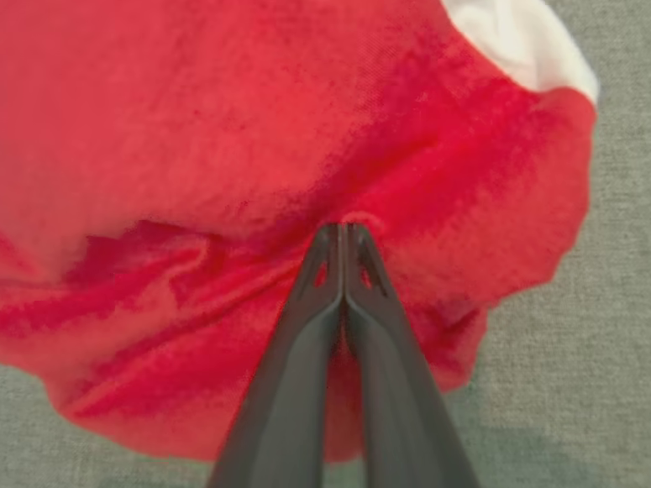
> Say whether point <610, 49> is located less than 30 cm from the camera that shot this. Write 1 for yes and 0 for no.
1
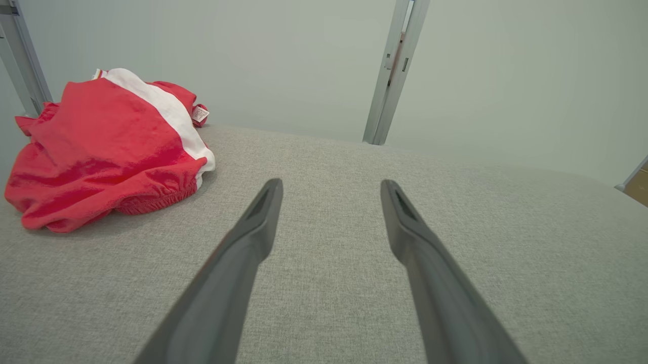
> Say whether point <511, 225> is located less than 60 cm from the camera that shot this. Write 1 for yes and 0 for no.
1
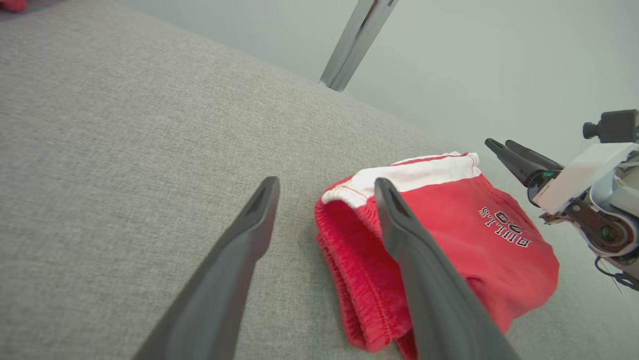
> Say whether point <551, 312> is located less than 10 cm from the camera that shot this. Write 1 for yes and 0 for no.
0
